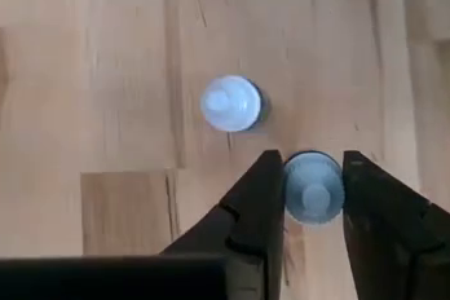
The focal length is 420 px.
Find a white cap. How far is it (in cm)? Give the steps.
Position in the image: (232, 100)
Opposite edges: (230, 75), (230, 131)
Size in the image = 131 - 75 = 56 px
True size: about 1.7 cm
Distance = focal length * true size / size in the image = 420 * 1.7 / 56 = 12.8 cm
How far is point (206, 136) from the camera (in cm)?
16.6
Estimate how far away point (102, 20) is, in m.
0.173
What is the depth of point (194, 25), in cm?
16.9
